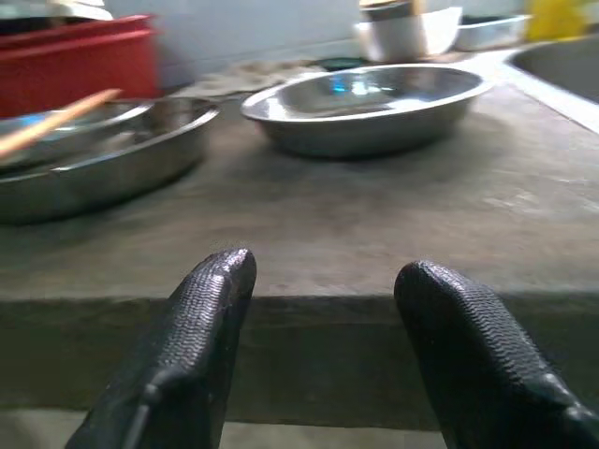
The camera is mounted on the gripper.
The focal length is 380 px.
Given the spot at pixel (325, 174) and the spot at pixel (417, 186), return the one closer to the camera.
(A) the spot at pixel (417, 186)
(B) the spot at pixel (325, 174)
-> A
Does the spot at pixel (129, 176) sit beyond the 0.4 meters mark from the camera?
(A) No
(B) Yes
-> A
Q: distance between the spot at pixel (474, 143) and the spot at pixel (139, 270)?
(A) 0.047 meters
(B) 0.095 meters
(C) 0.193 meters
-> C
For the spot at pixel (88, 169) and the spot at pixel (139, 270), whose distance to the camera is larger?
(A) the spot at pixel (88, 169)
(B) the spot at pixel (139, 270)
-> A
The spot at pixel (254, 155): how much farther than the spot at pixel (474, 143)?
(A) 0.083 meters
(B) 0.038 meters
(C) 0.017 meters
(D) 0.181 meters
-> B
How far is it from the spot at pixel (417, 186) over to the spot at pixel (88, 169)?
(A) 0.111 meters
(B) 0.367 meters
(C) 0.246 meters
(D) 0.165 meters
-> D
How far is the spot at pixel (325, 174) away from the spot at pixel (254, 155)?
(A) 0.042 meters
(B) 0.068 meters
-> B
